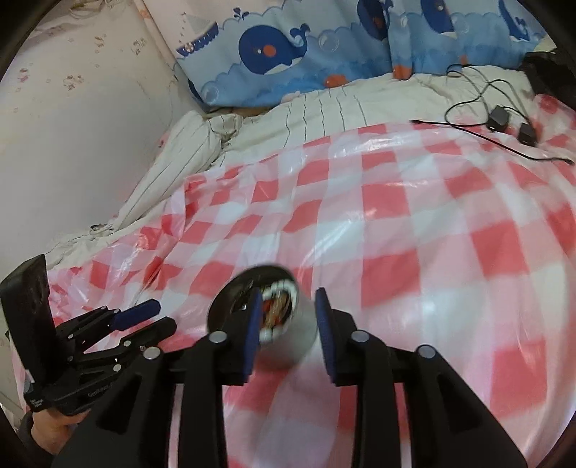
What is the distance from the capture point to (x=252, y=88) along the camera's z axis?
695mm

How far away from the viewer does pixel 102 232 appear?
496 millimetres

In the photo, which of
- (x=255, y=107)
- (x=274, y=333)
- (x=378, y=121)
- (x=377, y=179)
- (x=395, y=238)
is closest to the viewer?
(x=274, y=333)

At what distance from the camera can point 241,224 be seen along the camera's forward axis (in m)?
0.357

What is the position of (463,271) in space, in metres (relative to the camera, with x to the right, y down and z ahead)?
(0.140, 0.024, 0.137)

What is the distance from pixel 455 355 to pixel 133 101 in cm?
136.2

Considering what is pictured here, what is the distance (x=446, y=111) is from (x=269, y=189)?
1.468 ft

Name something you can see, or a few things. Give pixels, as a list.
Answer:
- tin (266, 317)

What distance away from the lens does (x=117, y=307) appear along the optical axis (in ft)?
1.005

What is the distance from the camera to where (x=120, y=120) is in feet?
2.260

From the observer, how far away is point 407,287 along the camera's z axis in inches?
6.24

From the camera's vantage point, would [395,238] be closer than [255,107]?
Yes

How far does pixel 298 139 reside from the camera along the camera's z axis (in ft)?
1.758

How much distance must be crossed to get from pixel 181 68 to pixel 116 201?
0.623 meters

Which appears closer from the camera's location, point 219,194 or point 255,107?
point 219,194

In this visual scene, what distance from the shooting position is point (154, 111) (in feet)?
2.603

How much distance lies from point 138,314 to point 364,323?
0.695ft

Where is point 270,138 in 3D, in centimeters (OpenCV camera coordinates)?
(-5.6, -31.0, 61.0)
